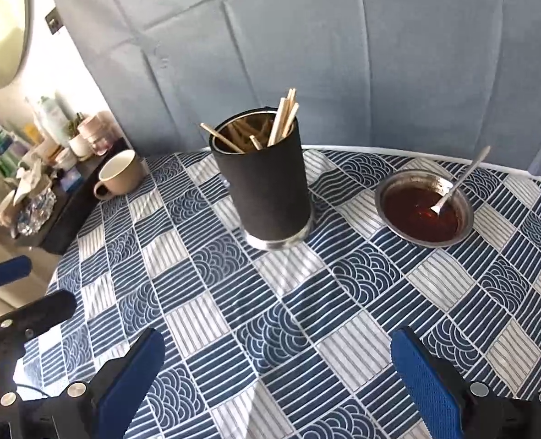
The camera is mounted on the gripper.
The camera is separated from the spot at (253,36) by 38.2 cm.
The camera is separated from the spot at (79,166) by 62.6 cm.
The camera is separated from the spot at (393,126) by 43.8 cm.
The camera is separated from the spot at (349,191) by 44.6 cm.
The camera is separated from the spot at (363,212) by 41.2 cm.
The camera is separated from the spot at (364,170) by 47.4 cm.
